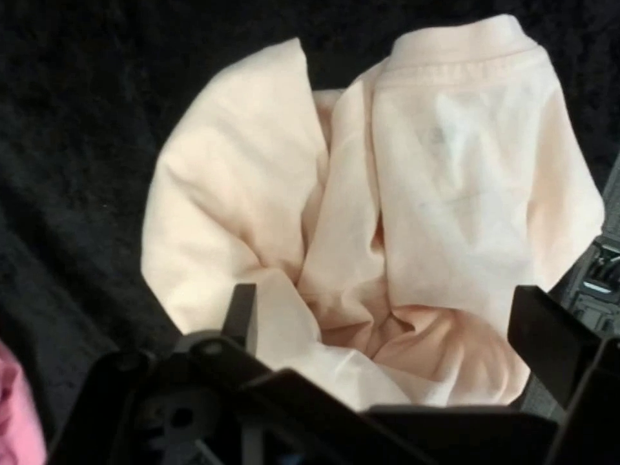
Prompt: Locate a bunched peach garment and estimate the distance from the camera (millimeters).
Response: (x=449, y=239), 215 mm

